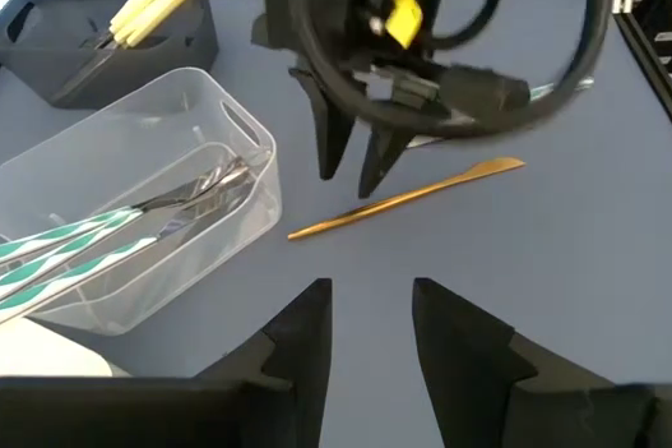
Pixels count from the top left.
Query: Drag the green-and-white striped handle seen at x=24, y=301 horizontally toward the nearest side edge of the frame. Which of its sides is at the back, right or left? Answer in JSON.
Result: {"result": "right"}
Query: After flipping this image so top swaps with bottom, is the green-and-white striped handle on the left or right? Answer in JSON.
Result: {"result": "left"}
